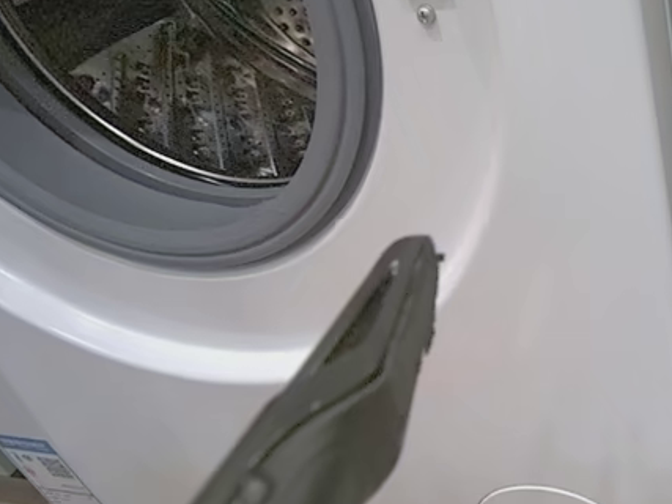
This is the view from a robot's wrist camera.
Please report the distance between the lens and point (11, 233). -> ~59.5cm
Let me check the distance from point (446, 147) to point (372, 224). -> ~7.9cm
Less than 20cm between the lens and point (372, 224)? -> No
